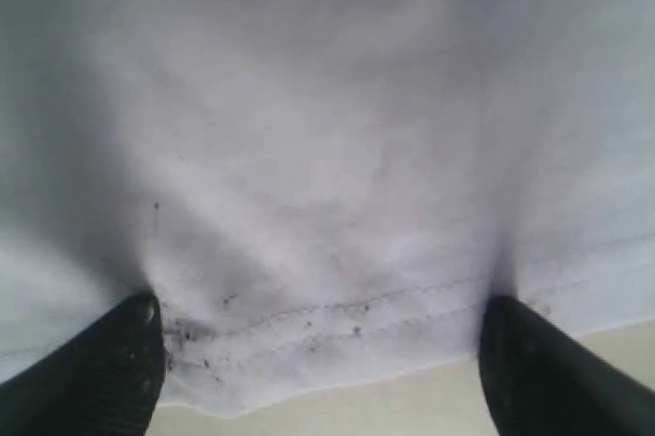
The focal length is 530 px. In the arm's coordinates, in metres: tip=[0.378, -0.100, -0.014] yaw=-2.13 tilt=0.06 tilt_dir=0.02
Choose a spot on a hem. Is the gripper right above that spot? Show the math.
Hem: pixel (340, 322)
Where the gripper would land: (320, 328)
Offset right in the image: about 0.005 m
Offset up in the image: about 0.002 m
Image right, in the arm's axes = (cos(yaw), sin(yaw)) = (cos(-2.13), sin(-2.13)) = (-0.531, -0.848)
Image up, in the arm's axes = (-sin(yaw), cos(yaw)) = (0.848, -0.531)
Move = offset right * image right + offset up * image up = 0.005 * (-0.531, -0.848) + 0.002 * (0.848, -0.531) = (-0.001, -0.005) m
Target = tip + move = (0.378, -0.100) + (-0.001, -0.005) = (0.377, -0.105) m
Length of the move = sqrt((-0.001)^2 + (-0.005)^2) = 0.005 m
Lined up (within 0.02 m)? 0.005 < 0.02, so yes
